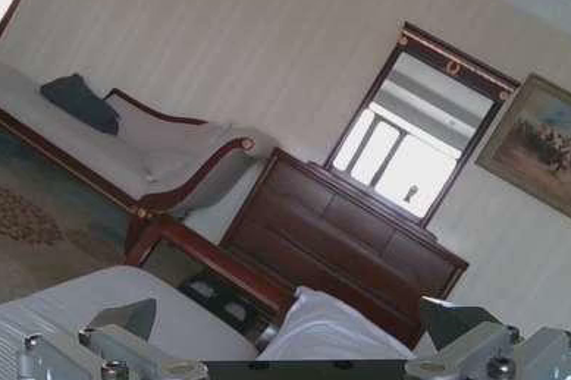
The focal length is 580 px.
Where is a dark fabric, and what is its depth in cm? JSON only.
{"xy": [68, 93], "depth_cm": 338.6}
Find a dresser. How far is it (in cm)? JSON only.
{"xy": [306, 229], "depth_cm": 301.3}
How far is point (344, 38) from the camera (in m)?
3.451
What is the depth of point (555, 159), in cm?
321.9
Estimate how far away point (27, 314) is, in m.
1.019
